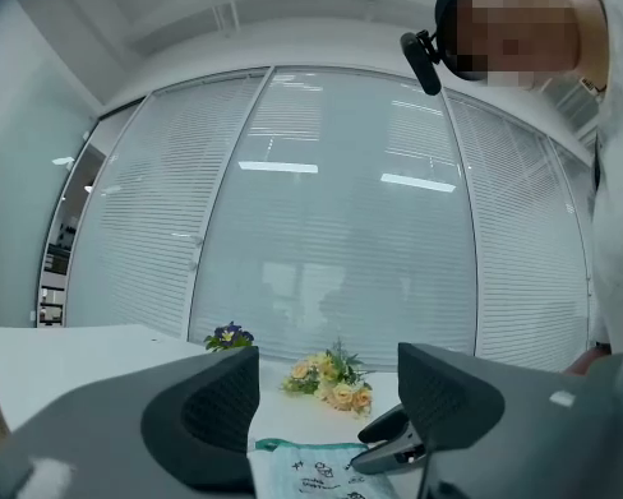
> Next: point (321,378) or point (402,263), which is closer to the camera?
Point (321,378)
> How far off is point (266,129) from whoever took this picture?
Approximately 83.9 centimetres
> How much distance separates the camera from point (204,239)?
Approximately 71.8 centimetres
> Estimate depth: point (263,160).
Approximately 79.3 centimetres
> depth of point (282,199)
Approximately 73.9 centimetres
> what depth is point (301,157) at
Approximately 78.0 centimetres
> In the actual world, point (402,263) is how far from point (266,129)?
Approximately 85.8 centimetres
